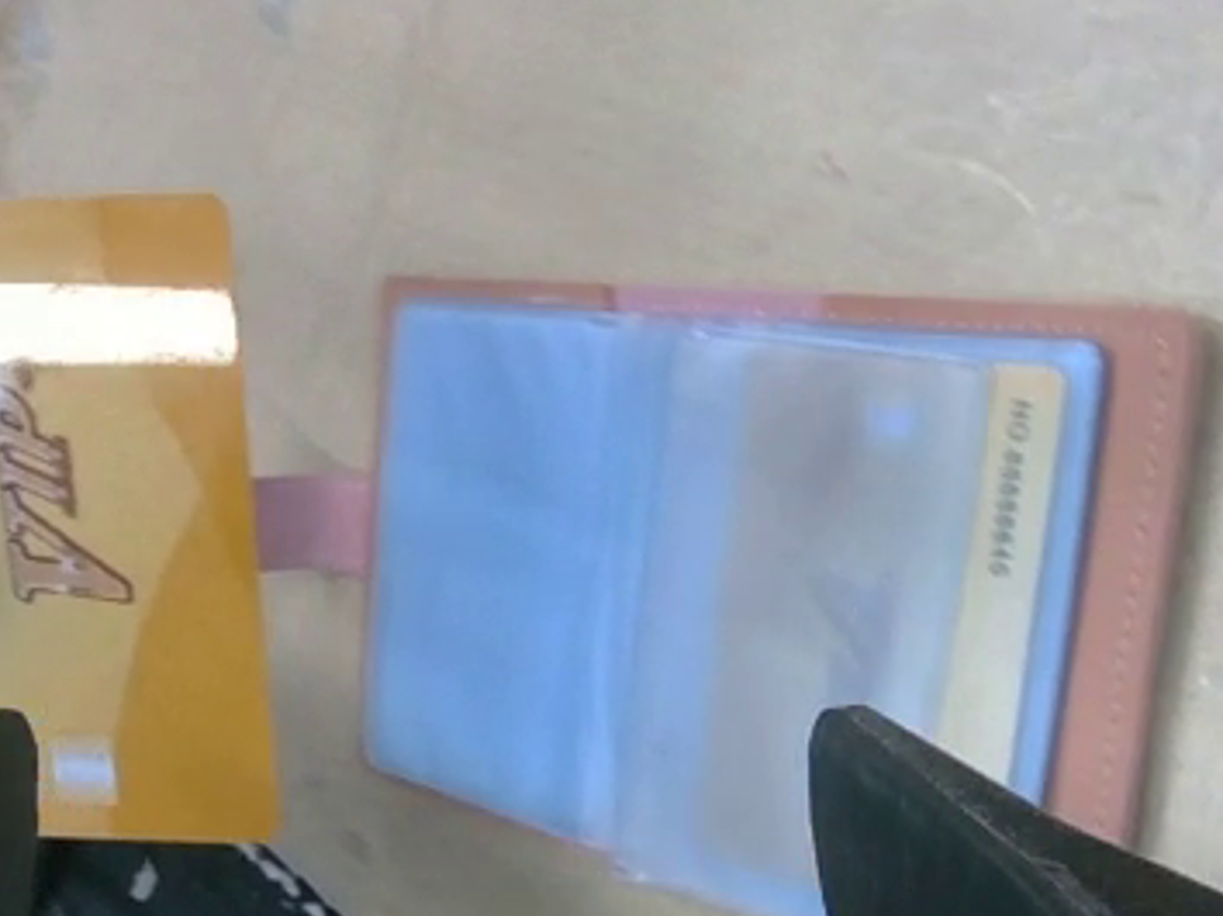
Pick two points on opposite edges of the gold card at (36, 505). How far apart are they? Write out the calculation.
Actual size ≈ 8.3 cm
Endpoints: (9, 201), (66, 835)
Size in the image = √((66 - 9)² + (835 - 201)²) = 637 px
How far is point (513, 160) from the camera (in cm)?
28.5
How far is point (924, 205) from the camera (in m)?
0.226
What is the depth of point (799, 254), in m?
0.242
